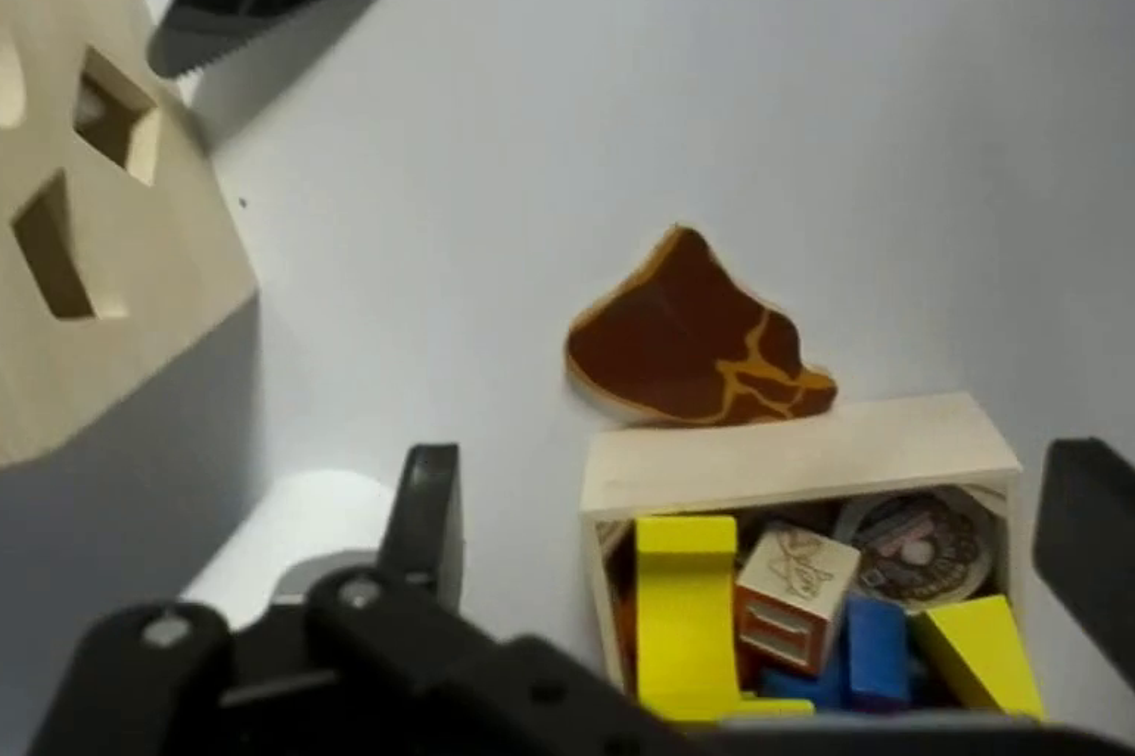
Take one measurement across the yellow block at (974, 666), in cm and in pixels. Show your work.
Real span ≈ 2.5 cm
Opposite edges: (944, 677), (1023, 651)
Apparent span = √((1023 − 944)² + (677 − 651)²) = 83 px
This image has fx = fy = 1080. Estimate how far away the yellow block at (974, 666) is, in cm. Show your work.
Distance = focal length × real span / apparent span = 1080 × 2.5 / 83 = 32.5 cm
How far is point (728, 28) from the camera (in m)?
0.338
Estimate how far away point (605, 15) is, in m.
0.342
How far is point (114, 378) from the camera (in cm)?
28.7
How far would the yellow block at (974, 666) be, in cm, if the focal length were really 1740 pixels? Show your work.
Distance = focal length × real span / apparent span = 1740 × 2.5 / 83 = 52.4 cm
